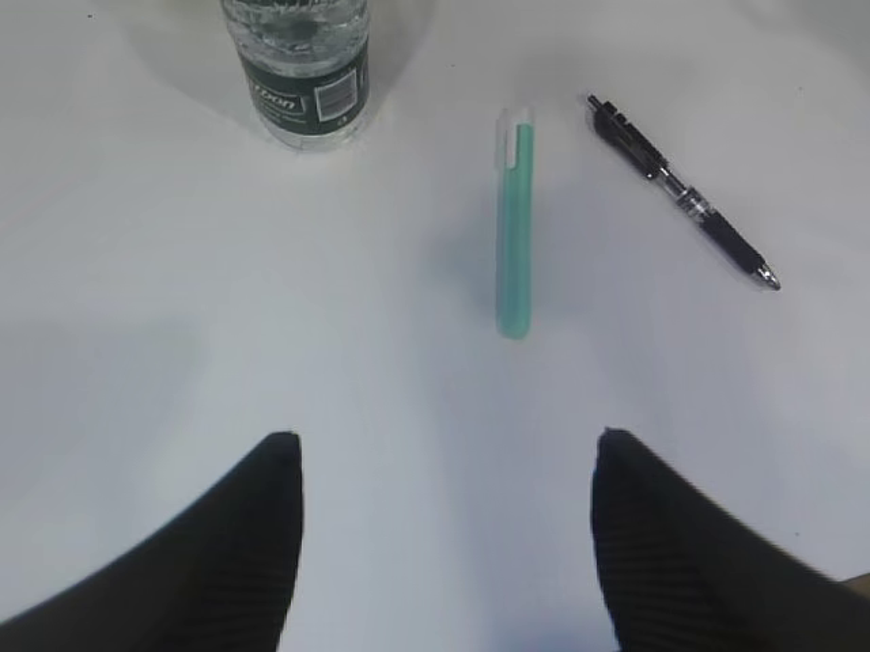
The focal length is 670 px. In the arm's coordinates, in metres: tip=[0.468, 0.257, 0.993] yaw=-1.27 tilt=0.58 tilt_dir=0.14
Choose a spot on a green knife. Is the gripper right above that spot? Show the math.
Green knife: pixel (515, 224)
Where the gripper would land: (396, 456)
Gap right in the image ≈ 0.061 m
Gap up in the image ≈ 0.121 m
Image right, in the arm's axes = (cos(yaw), sin(yaw)) = (cos(-1.27), sin(-1.27)) = (0.296, -0.955)
Image up, in the arm's axes = (-sin(yaw), cos(yaw)) = (0.955, 0.296)
Move = gap right × image right + gap up × image up = 0.061 × (0.296, -0.955) + 0.121 × (0.955, 0.296) = (0.134, -0.022) m
New position = tip + move = (0.468, 0.257) + (0.134, -0.022) = (0.602, 0.235) m
Distance to move = √(0.134² + (-0.022)²) = 0.136 m
Lined up (within 0.02 m)? 0.136 ≥ 0.02, so no
